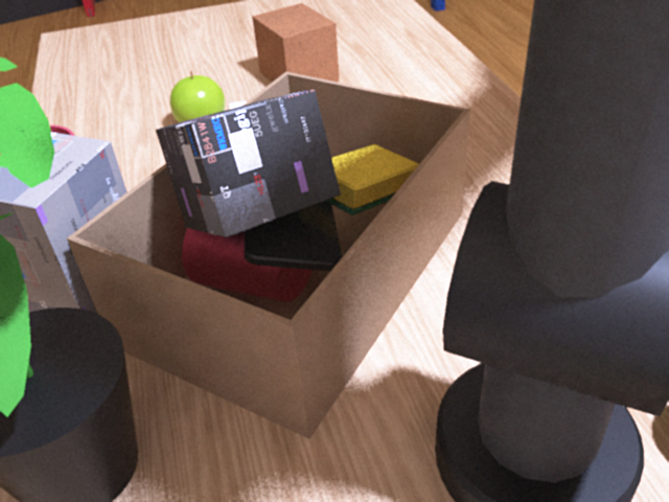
Question: Answer this for the image: the box located at (296, 43) closer to the camera than the surface at (444, 370)? True or false?
Answer: false

Question: Of the sponge located at (369, 178) and the surface at (18, 241), is the latter farther from the camera? True or false?
Answer: false

Question: Any idea how far the sponge located at (369, 178) is from the surface at (312, 282)? Roughly is fine. Reply in plain English.
Answer: Close to 11 cm.

Question: For this image, determine the depth of the surface at (312, 282). Roughly is fine. Reply in plain English.
Answer: I'd say 61 cm.

